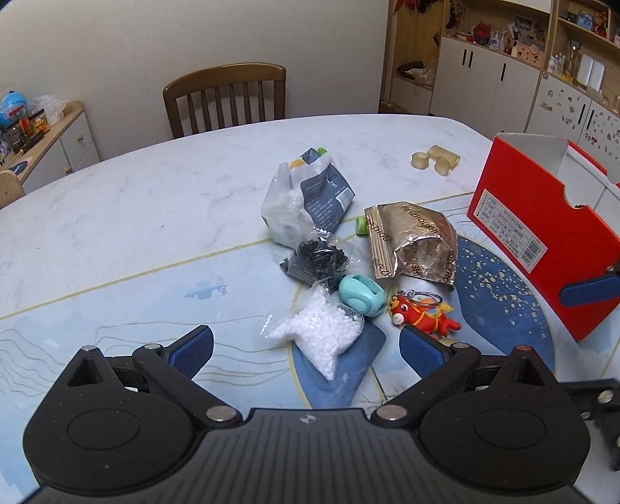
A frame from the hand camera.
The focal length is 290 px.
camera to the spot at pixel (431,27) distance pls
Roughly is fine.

76 in.

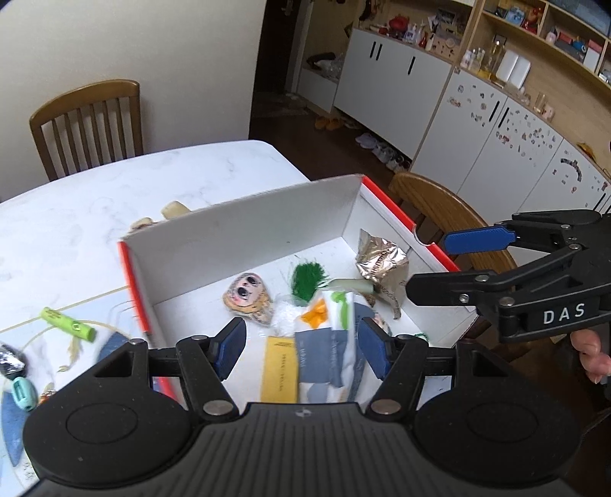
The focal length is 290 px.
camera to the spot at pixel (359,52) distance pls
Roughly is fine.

73 in.

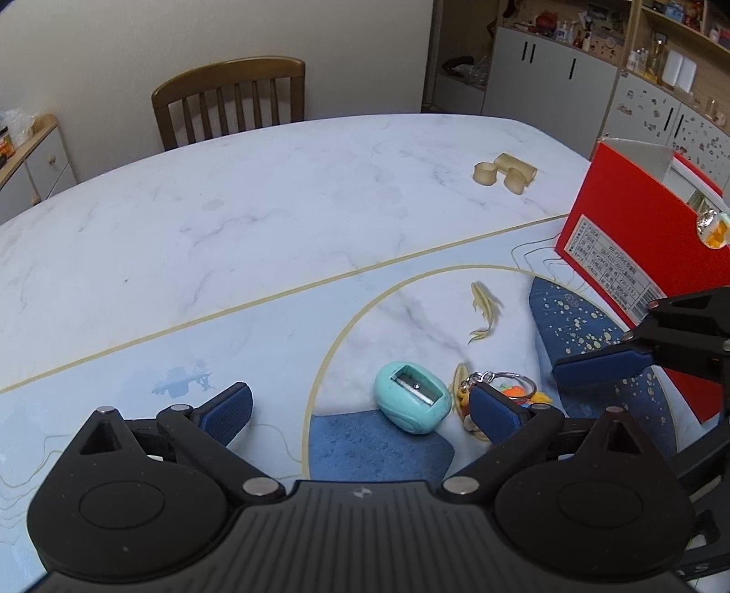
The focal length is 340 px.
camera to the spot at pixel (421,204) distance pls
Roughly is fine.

11 in.

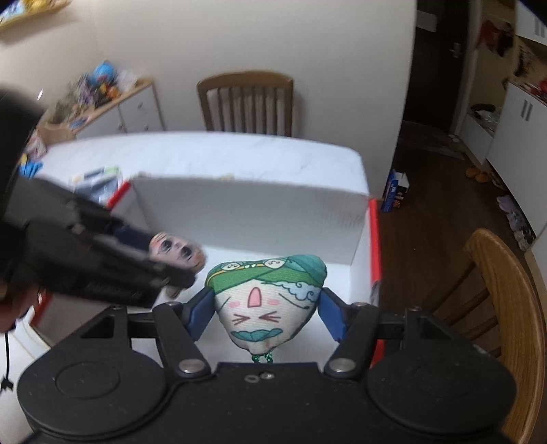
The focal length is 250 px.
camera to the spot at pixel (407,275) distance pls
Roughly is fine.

44 in.

